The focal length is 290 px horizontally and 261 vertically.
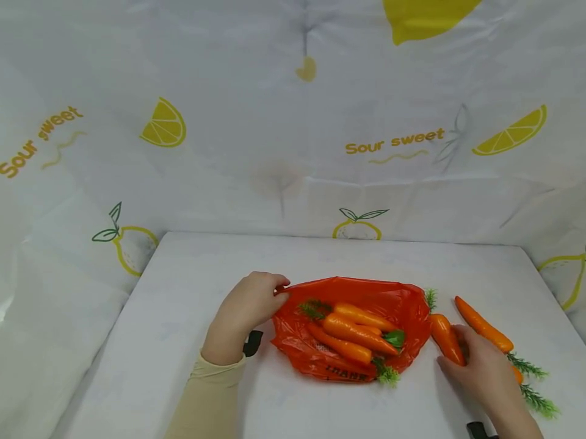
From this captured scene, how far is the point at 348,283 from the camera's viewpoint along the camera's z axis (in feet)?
1.843

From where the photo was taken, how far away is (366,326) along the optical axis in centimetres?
56.1

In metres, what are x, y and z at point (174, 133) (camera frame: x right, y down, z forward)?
(-0.204, -0.165, 0.515)

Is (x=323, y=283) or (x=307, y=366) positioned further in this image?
(x=323, y=283)

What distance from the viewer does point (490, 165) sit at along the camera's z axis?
0.537 meters

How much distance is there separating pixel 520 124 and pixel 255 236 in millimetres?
663

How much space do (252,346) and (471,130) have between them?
0.567m

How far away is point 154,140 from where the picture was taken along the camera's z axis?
1.792 feet

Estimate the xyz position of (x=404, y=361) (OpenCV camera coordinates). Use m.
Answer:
(0.203, 0.287, 0.504)

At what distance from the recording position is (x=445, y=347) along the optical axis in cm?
54.9

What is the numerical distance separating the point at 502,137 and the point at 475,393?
1.606 feet

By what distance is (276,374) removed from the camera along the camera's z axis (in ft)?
1.762

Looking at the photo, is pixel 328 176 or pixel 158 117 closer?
pixel 158 117

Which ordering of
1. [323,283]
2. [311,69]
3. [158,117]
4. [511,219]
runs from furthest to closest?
[511,219], [323,283], [158,117], [311,69]

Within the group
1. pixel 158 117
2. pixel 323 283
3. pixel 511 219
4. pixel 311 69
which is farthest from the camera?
pixel 511 219

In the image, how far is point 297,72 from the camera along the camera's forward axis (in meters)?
0.416

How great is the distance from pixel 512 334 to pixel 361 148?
564 mm

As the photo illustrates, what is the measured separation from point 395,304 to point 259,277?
1.107 feet

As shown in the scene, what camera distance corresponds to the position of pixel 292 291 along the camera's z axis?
0.560 meters

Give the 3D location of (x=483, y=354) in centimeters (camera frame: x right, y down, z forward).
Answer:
(32.1, 25.4, 45.6)

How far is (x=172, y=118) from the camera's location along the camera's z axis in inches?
19.30

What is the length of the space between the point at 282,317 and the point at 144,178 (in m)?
0.417

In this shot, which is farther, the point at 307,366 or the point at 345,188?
the point at 345,188
